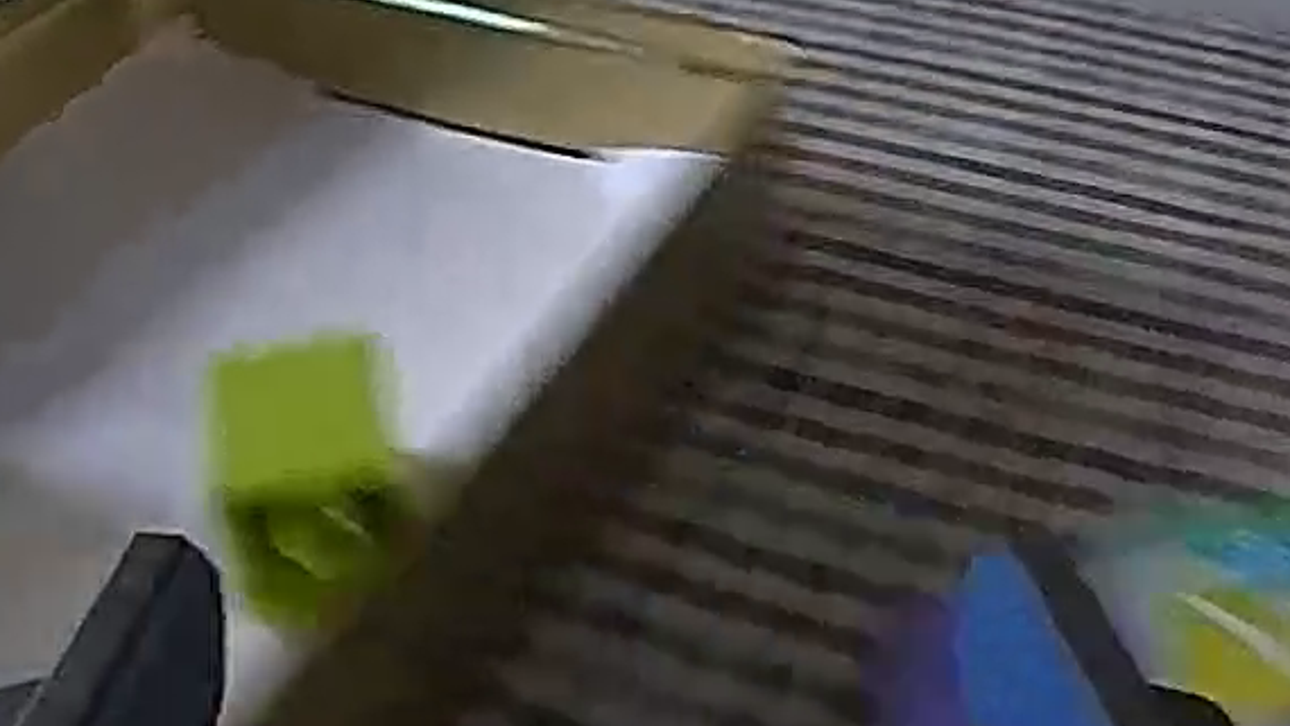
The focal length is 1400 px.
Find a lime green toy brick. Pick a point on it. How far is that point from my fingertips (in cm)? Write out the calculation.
Where the fingertips would meet: pixel (601, 580), depth ≈ 12.9 cm
Lime green toy brick: pixel (299, 451), depth ≈ 22.3 cm
Forward = object depth - fingertip depth = 22.3 - 12.9 = 9.4 cm
Right of the fingertips ≈ -4.9 cm
Down from the fingertips ≈ 0.5 cm
Straight-line distance = √(forward² + right² + down²) = √(9.4² + (-4.9)² + 0.5²) = 10.6 cm
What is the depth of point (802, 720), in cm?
21.6
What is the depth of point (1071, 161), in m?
0.352
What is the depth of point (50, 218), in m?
0.334
